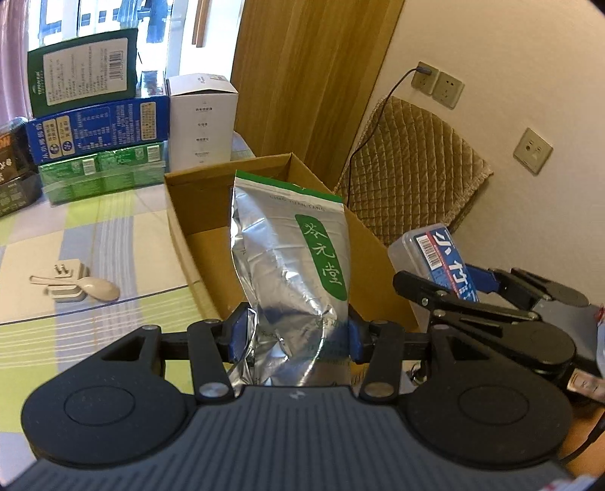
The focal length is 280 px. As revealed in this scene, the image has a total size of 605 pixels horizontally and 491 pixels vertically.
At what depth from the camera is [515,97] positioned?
46.3 centimetres

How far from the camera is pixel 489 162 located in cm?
58.8

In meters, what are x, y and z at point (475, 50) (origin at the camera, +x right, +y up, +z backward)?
(0.466, 0.504, -0.500)

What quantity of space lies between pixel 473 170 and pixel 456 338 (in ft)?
2.156

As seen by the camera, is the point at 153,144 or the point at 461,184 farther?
the point at 461,184

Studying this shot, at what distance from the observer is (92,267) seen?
357 millimetres

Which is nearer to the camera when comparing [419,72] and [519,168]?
[519,168]

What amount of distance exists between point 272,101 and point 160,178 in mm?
393

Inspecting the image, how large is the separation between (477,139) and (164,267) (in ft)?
2.520

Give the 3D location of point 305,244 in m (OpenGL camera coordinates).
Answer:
(0.004, -0.001, -0.141)

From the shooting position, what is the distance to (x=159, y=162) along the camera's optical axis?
1.566ft

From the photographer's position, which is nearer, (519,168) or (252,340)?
(252,340)

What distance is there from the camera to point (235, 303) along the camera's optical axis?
0.386 meters

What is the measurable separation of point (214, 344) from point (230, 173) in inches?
13.91

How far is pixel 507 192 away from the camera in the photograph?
1.848 feet

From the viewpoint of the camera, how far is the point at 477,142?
60.2cm

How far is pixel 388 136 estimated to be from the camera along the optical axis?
779mm

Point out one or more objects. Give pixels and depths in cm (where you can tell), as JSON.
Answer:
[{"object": "open cardboard box", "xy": [180, 231]}, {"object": "beige spoon", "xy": [98, 288], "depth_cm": 31.6}, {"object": "floss box", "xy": [438, 253], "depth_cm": 19.5}, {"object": "quilted chair", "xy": [412, 177], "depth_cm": 74.1}, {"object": "white plug adapter", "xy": [69, 294], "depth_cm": 30.1}, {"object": "silver foil tea pouch", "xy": [290, 265], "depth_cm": 12.9}]
